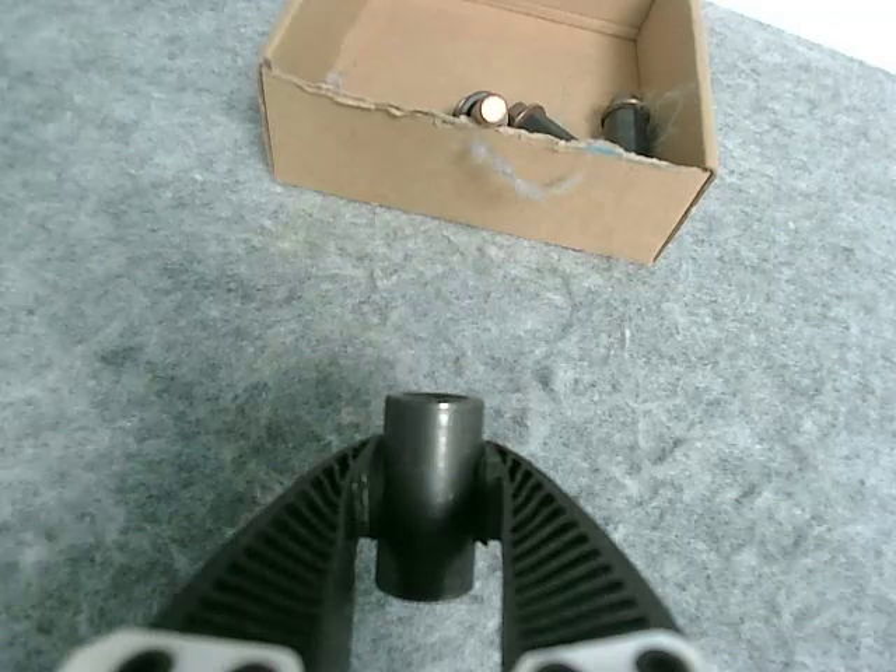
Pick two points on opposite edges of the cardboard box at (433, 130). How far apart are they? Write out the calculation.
Physical size ≈ 15.3 cm
Edges: (265, 130), (713, 130)
Size in the image = 713 - 265 = 448 px
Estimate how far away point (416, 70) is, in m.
0.284
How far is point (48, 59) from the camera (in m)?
0.252
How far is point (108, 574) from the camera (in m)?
0.159
